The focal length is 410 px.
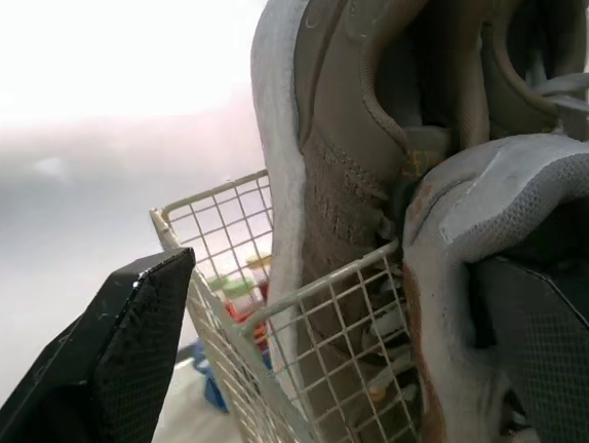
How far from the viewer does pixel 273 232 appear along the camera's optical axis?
19.5 centimetres

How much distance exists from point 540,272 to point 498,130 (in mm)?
114

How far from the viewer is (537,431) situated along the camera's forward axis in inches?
2.91

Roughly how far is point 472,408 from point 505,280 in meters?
0.04

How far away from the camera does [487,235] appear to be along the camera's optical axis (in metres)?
0.08

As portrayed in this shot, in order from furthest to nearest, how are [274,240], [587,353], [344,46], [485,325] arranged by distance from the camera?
[274,240] > [344,46] > [485,325] > [587,353]

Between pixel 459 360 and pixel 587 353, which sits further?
pixel 459 360

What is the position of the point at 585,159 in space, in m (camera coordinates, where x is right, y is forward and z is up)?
(0.058, 0.079, 0.012)

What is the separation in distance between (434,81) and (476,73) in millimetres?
15

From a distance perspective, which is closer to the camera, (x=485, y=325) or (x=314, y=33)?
(x=485, y=325)

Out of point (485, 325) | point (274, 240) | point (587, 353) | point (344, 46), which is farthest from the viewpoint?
point (274, 240)

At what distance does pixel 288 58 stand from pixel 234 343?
115mm

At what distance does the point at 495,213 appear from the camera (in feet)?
0.27

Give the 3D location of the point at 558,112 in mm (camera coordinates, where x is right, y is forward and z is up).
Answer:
(109, 165, 45)

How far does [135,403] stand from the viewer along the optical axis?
68 millimetres

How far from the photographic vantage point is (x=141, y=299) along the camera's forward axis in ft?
0.23

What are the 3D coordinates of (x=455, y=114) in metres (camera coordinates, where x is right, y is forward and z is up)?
(0.061, 0.153, 0.041)

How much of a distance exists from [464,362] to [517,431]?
23 millimetres

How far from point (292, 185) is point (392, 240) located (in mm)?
52

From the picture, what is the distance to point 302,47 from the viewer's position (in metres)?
0.16

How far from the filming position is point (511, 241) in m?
0.08

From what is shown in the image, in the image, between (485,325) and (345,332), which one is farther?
(345,332)

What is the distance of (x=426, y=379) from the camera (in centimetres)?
10.5
